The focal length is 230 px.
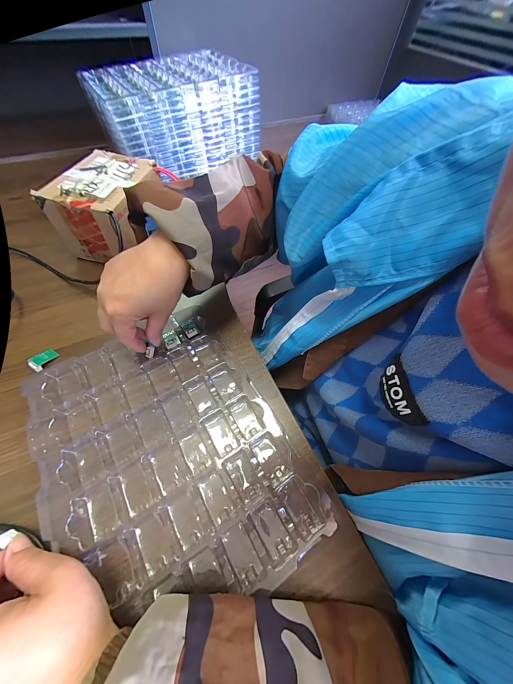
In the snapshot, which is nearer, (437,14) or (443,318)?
(443,318)

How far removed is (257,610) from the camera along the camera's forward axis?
0.505 ft

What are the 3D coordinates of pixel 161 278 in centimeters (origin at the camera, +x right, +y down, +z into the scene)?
(-8.6, -5.8, 21.1)

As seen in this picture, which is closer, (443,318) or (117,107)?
(443,318)

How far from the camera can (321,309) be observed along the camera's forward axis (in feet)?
0.747

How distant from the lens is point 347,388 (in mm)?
233

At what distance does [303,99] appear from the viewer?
0.739 meters

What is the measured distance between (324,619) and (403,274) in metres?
0.241

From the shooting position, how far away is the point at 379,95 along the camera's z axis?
765 mm

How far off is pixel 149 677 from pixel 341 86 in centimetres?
129.0

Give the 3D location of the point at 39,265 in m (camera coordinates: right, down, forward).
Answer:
(-0.328, -0.116, 0.352)

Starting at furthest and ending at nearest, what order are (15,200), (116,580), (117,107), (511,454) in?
(15,200)
(117,107)
(116,580)
(511,454)

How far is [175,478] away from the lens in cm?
22.1

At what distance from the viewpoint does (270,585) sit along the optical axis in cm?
17.7

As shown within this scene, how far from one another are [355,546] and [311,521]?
0.139ft

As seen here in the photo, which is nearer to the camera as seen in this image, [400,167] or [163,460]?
[400,167]

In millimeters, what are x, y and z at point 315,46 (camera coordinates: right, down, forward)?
(133, -665, 524)

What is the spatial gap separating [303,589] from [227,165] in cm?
39.0

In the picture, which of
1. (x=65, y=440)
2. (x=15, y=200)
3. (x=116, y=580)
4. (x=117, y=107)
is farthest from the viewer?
(x=15, y=200)

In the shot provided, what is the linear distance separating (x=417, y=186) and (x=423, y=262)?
0.046 metres

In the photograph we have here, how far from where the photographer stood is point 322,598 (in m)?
0.184

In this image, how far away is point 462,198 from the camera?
0.427 ft

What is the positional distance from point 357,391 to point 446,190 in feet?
0.539
